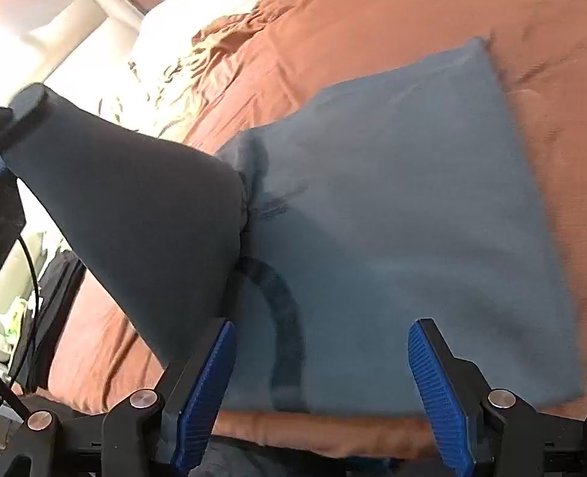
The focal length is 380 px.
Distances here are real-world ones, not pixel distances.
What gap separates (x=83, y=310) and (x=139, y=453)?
1.974ft

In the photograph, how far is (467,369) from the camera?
0.289ft

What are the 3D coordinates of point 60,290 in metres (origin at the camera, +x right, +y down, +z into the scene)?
(-0.454, 0.102, 0.660)

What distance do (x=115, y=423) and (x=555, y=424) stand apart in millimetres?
99

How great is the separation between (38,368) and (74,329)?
14.7 centimetres

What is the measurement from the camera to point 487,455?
0.208 feet

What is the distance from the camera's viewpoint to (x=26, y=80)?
1.204 meters

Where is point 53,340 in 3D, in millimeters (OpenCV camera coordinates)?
(-443, 185, 602)

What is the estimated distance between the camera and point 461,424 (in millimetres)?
71

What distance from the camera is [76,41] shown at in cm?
136.0

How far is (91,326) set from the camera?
515 mm

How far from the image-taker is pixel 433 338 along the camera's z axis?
104 mm

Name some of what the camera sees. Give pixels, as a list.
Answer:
- grey garment (406, 211)

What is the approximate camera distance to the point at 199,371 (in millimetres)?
95
